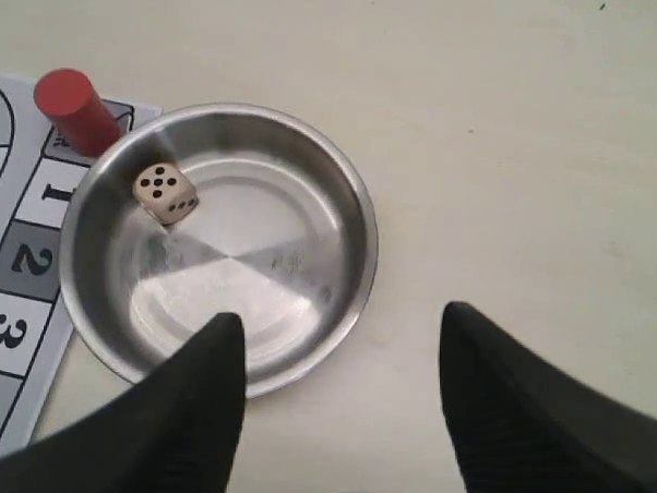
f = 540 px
the steel bowl near column 333, row 188 or the point at column 217, row 433 farther away: steel bowl near column 333, row 188
camera depth of the point at column 524, row 109 (centimetres): 39.8
nearer to lens (the point at column 156, row 2 / the point at column 168, row 145): point at column 168, row 145
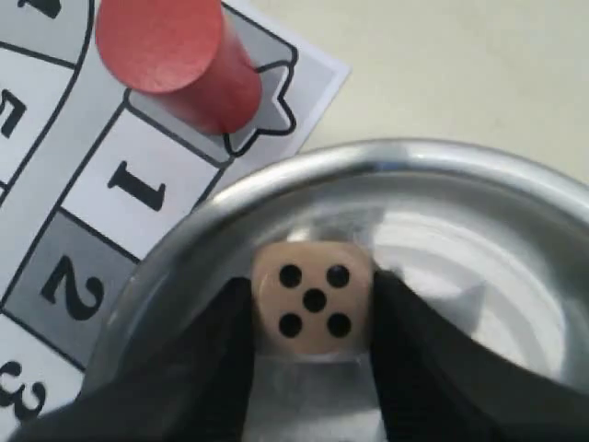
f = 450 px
the point at column 454, row 42 or the point at column 263, row 256 farther away: point at column 454, row 42
camera depth of the die near column 313, row 298 (centimetres): 11.6
nearer to lens (the point at column 509, row 145 / the point at column 223, row 330): point at column 223, row 330
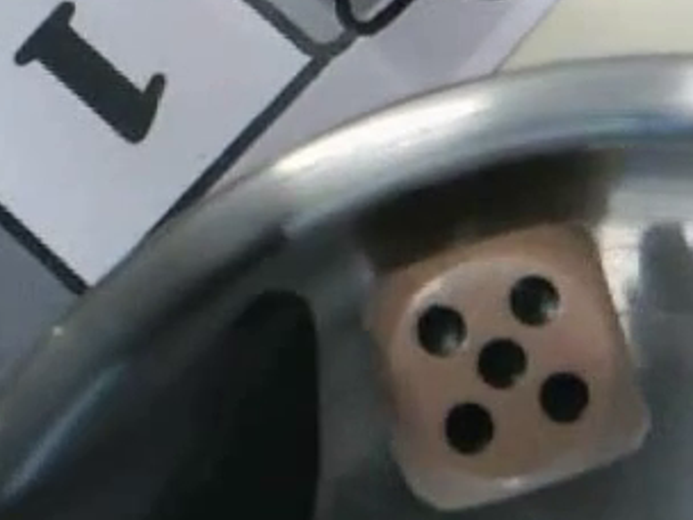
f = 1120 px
the point at column 616, row 261 or the die near column 502, row 375 farther away: point at column 616, row 261
camera depth of the point at column 409, row 242 (centimetres): 14.1
nearer to lens (the point at column 140, row 329 / the point at column 625, row 3): point at column 140, row 329
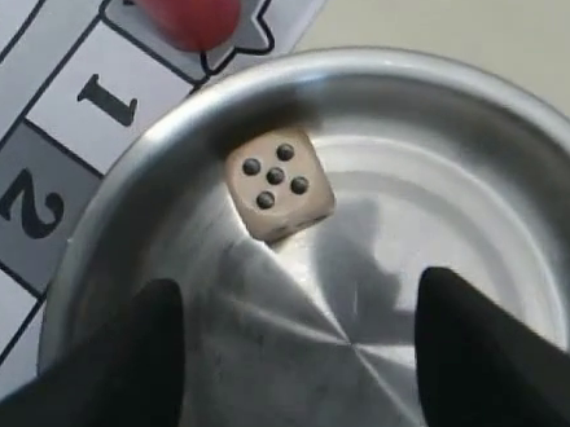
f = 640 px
the point at column 156, row 193 or the point at column 530, row 377 farther away: point at column 156, row 193
camera depth of the die near column 277, row 183 (centimetres): 19.8
